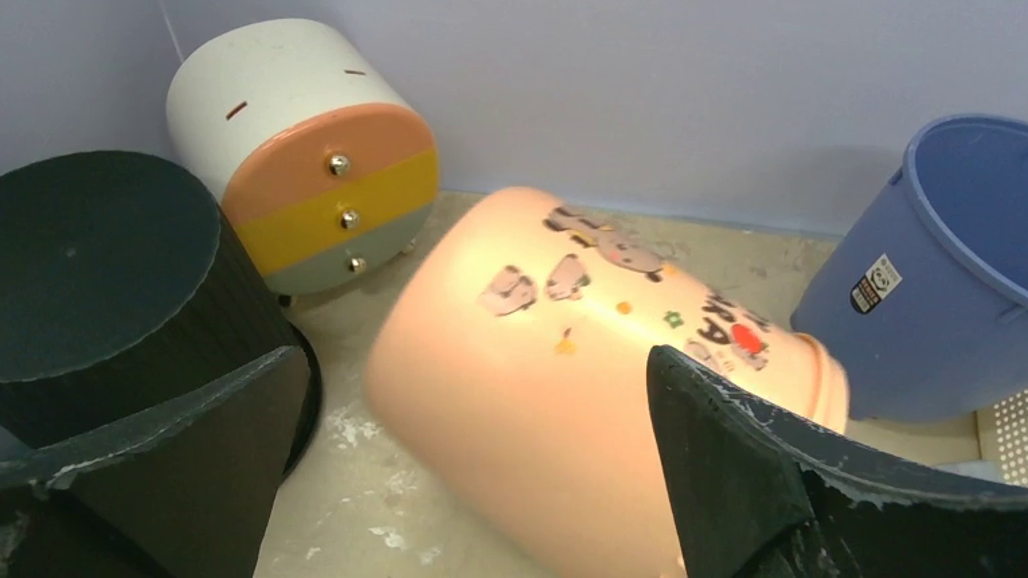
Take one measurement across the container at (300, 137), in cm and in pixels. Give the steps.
True size ≈ 27.7 cm
Edges: (227, 34), (386, 259)
Apparent size = √((386 - 227)² + (259 - 34)²) = 276 px
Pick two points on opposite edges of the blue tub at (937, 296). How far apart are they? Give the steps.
True size ≈ 29.7 cm
Edges: (930, 124), (930, 420)
Apparent size = 420 - 124 = 296 px
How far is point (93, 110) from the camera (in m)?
0.544
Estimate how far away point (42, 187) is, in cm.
39.3
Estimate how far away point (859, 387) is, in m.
0.610
